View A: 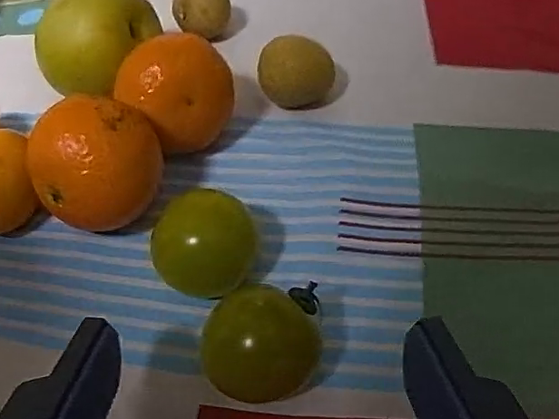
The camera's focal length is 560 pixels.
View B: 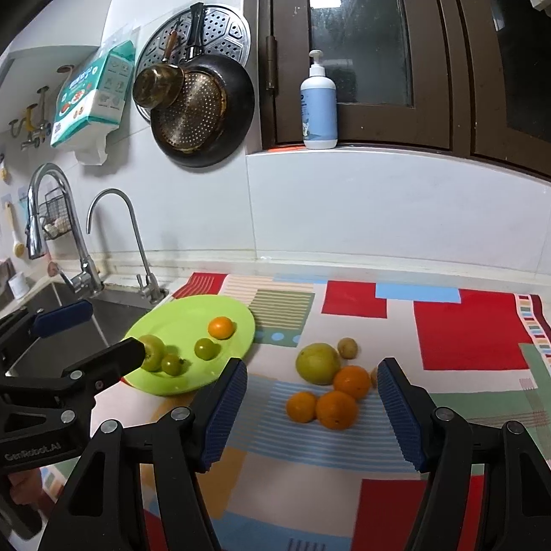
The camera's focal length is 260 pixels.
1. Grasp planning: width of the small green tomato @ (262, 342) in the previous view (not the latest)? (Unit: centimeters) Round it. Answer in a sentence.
To grasp the small green tomato @ (262, 342) in the previous view (not the latest), the gripper must open about 3 centimetres.
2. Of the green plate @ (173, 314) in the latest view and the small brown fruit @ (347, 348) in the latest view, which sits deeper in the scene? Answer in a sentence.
As for the green plate @ (173, 314) in the latest view and the small brown fruit @ (347, 348) in the latest view, the farther away is the green plate.
